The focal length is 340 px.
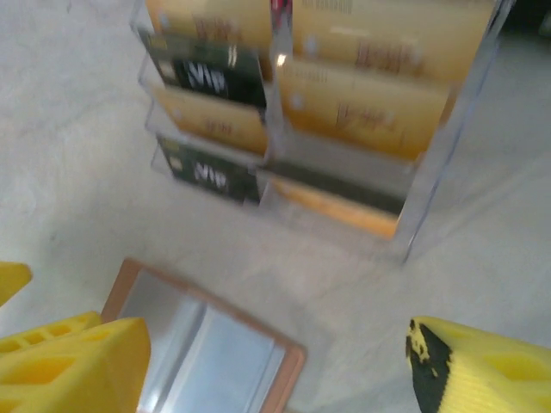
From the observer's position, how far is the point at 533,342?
0.197 m

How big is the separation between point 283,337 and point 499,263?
5.87 inches

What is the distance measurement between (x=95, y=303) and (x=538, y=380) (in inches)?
12.34

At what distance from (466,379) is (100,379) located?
75 mm

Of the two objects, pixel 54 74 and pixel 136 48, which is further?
pixel 54 74

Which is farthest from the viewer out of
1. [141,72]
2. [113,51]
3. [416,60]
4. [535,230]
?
[113,51]

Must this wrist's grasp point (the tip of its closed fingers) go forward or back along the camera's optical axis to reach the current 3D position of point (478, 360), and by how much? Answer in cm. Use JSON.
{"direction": "back", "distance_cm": 2.6}

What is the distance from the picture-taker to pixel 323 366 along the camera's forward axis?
0.753ft

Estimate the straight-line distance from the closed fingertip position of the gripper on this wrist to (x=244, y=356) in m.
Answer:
0.172

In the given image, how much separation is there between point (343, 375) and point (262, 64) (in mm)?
202

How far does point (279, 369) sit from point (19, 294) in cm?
26.5

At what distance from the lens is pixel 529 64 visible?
0.224 meters

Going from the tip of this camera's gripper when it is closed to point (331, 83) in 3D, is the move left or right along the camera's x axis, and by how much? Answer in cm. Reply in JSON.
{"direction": "right", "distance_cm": 2.9}

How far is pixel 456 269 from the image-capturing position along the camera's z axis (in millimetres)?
215

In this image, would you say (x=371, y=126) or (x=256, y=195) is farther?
(x=256, y=195)

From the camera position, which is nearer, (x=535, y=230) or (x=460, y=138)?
(x=535, y=230)

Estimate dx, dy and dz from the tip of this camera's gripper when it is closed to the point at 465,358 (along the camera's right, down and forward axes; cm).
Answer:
(3.8, -0.5, -2.5)

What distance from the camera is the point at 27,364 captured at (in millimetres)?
70

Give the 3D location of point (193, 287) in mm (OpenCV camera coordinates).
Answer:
(-62, 64, 269)

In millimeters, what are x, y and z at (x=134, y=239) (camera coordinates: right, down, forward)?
(-119, 28, 295)

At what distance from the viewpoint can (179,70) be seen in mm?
218

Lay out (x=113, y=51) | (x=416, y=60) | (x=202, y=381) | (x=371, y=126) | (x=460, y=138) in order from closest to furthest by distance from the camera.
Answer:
1. (x=416, y=60)
2. (x=371, y=126)
3. (x=460, y=138)
4. (x=202, y=381)
5. (x=113, y=51)

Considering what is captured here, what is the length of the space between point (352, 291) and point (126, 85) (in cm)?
28.4

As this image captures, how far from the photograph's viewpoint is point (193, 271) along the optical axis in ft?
0.892

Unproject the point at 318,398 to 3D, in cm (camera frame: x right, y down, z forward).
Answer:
(3.1, 12.9, 22.7)

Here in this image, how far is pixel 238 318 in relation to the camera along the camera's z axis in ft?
0.831

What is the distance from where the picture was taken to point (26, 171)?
35.1 cm
